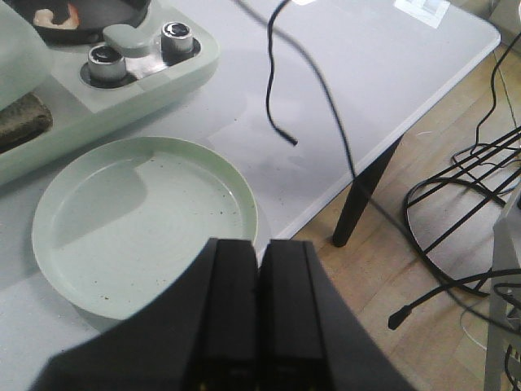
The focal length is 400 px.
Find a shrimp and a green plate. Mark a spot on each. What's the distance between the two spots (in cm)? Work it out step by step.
Shrimp: pixel (44, 16), depth: about 43.1 cm
Green plate: pixel (129, 213), depth: about 36.4 cm
Offset in the image plane: about 23.4 cm
Depth offset = 43.1 - 36.4 = 6.7 cm
Straight-line distance = sqrt(offset in the image plane^2 + depth offset^2) = sqrt(23.4^2 + 6.7^2) = 24.3 cm
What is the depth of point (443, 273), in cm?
131.0
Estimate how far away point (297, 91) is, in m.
0.520
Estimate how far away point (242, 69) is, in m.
0.530
